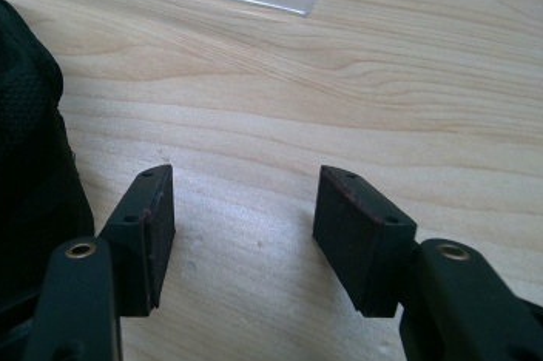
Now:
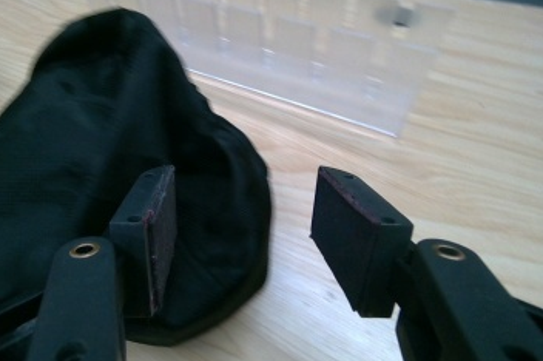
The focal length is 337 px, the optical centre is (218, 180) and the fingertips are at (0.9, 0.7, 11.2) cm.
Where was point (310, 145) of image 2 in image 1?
[181, 39]
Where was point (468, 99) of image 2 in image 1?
out of view
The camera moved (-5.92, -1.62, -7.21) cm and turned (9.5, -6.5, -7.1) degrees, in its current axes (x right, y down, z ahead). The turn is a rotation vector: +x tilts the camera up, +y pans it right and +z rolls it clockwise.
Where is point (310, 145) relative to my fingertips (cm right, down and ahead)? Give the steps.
Same point in image 1: (181, 39)
Lens distortion: small
Without the rotation = (181, 39) rotated by (-9.5, 6.5, 7.1) degrees = (234, 100)
Shift in x = 234 - 310 = -76 px
Pixels from centre = 234 - 218 = 16 px
Depth = (focal length * move right - pixels from centre * move ahead) / shift = (337 * (-5.92) - 16 * (-7.21)) / (-76) = (-1995.04 - (-115.36)) / (-76) = -1879.68 / (-76) = 24.7 cm
Right of the camera = (x - centre x) * depth / focal length = (310 - 218) * 24.7 / 337 = 6.7 cm
Down from the camera = (y - centre y) * depth / focal length = (145 - 180) * 24.7 / 337 = -2.6 cm
From the fingertips = (right, down, depth) - fingertips = (6.7, -2.6, 24.7) - (0.9, 0.7, 11.2) = (5.8, -3.3, 13.5) cm
Between the fingers? no
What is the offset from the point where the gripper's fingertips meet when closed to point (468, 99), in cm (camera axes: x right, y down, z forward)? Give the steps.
Same point in image 1: out of view, so can't triangulate
Depth by eye ≈ 26.8 cm
Right of the camera ≈ 20.1 cm
Down from the camera ≈ -6.5 cm
From the fingertips = (right, down, depth) - fingertips = (20.1, -6.5, 26.8) - (0.9, 0.7, 11.2) = (19.2, -7.2, 15.6) cm
Between the fingers? no
